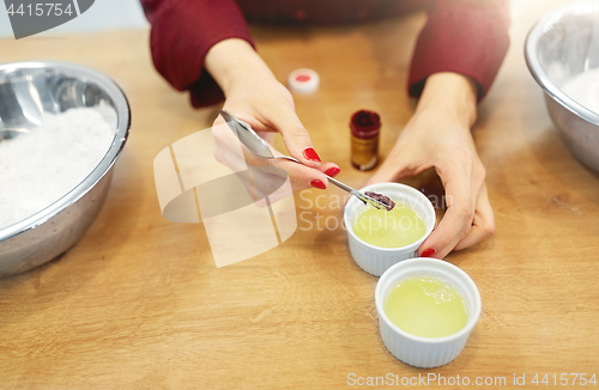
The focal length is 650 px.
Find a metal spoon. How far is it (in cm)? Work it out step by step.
Pixel: (267, 154)
Edge pixels: (221, 114), (386, 208)
Apparent size = sqrt((386 - 221)^2 + (208 - 114)^2) = 190 px
True size ≈ 14.8 cm
Distance from the camera = focal length * true size / apparent size = 650 * 14.8 / 190 = 50.6 cm
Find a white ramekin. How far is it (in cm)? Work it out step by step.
Pixel: (425, 345)
Edge pixels: (422, 367), (430, 259)
Apparent size = sqrt((430 - 422)^2 + (367 - 259)^2) = 108 px
True size ≈ 7.5 cm
Distance from the camera = focal length * true size / apparent size = 650 * 7.5 / 108 = 45.1 cm
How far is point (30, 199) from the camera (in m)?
0.524
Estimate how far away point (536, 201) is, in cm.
55.2
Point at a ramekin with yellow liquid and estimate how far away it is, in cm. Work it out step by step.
Pixel: (388, 227)
Edge pixels: (352, 256), (425, 196)
Apparent size = sqrt((425 - 352)^2 + (256 - 196)^2) = 94 px
True size ≈ 7.4 cm
Distance from the camera = focal length * true size / apparent size = 650 * 7.4 / 94 = 51.2 cm
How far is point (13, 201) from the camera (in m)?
0.524
